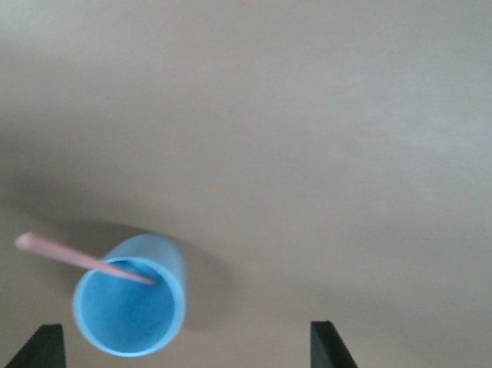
Lateral offset direction of the blue cup seen at <131, 296> relative to the TCP: left or right?
left

What is the depth gap between the gripper fingertips and the blue cup seen at <131, 296>, along the approach direction only?
20.0 centimetres

